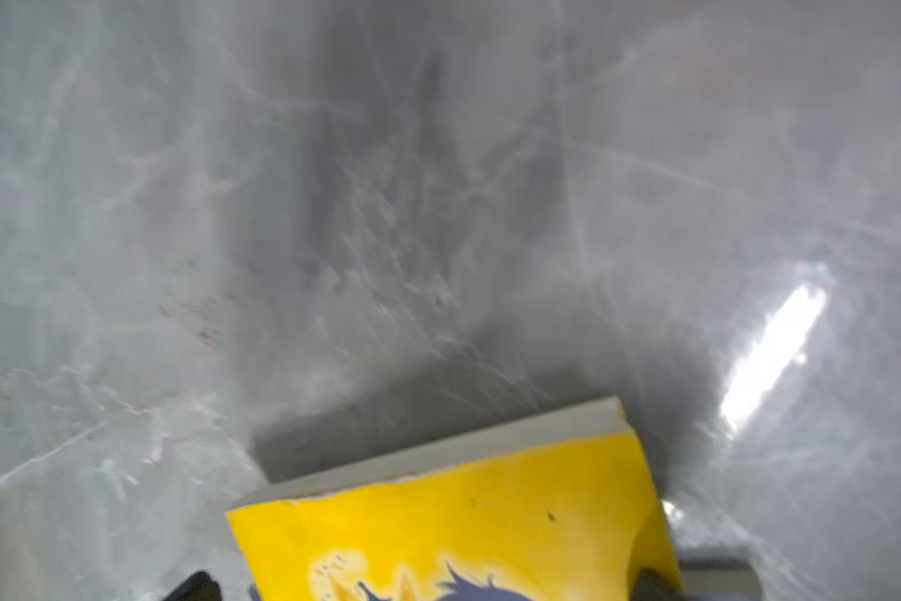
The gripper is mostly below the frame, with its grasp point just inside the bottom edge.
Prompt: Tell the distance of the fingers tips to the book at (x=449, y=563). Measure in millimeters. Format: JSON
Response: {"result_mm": 24}

